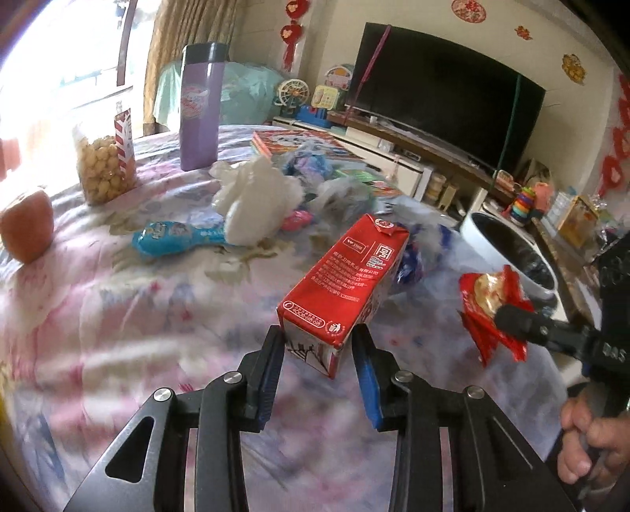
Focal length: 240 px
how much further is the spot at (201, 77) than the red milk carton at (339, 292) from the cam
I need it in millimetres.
It's 120 millimeters deeper.
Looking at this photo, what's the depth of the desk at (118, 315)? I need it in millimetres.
Close to 134 millimeters.
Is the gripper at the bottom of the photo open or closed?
The gripper is open, with a gap between its two jaws.
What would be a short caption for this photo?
Gripper at a cluttered living room table
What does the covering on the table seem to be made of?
Patterned fabric
